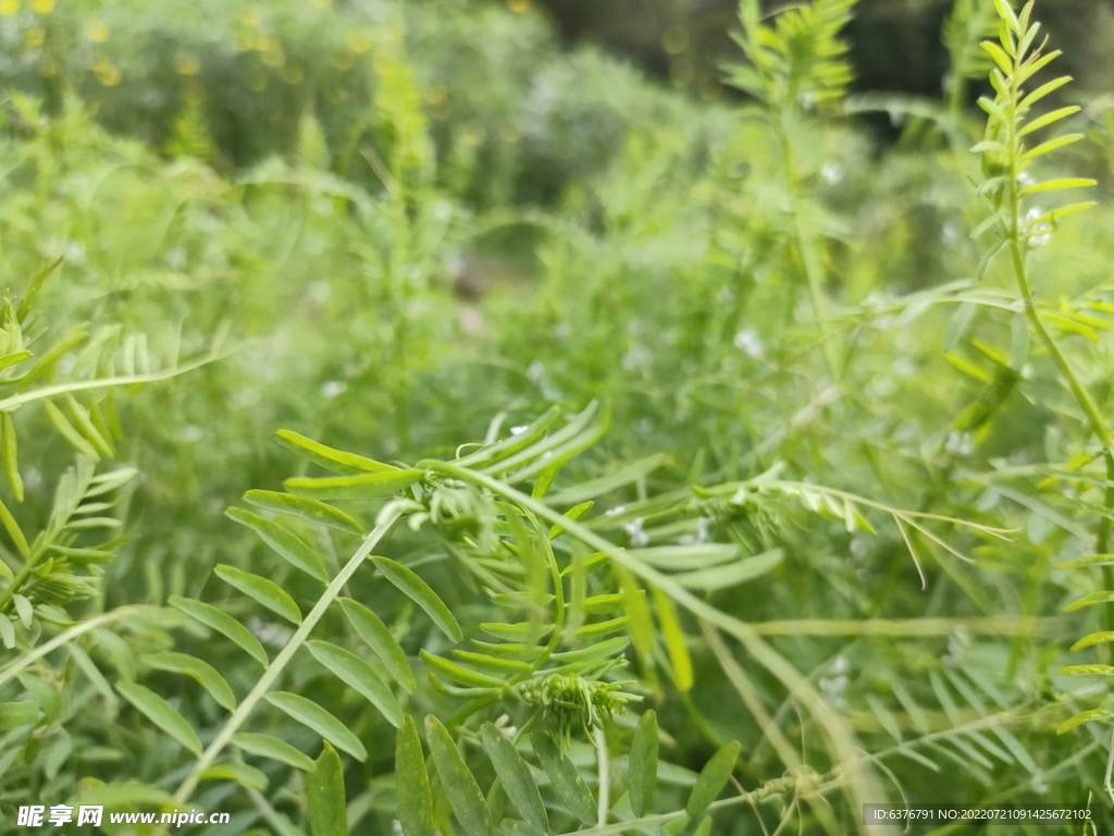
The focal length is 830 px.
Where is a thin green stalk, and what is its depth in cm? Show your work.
Pixel: (281, 662)
Endpoints: (176, 802), (395, 517)
Size in the image = √((395 - 176)² + (802 - 517)²) = 359 px
True size ≈ 3.5 cm
Distance from the camera = focal length · true size / size in the image = 830 · 3.5 / 359 = 8.1 cm
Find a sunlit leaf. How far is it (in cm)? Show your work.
Pixel: (319, 722)
Endpoints: (272, 691), (367, 753)
Size in the image = √((367 - 272)² + (753 - 691)²) = 113 px
True size ≈ 1.2 cm
Distance from the camera = focal length · true size / size in the image = 830 · 1.2 / 113 = 8.8 cm
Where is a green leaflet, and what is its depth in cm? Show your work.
Pixel: (355, 484)
Endpoints: (287, 490), (424, 476)
Size in the image = √((424 - 287)² + (490 - 476)²) = 138 px
True size ≈ 1.4 cm
Distance from the camera = focal length · true size / size in the image = 830 · 1.4 / 138 = 8.4 cm
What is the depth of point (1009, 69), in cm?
9.8
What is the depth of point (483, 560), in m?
0.082
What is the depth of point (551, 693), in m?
0.094
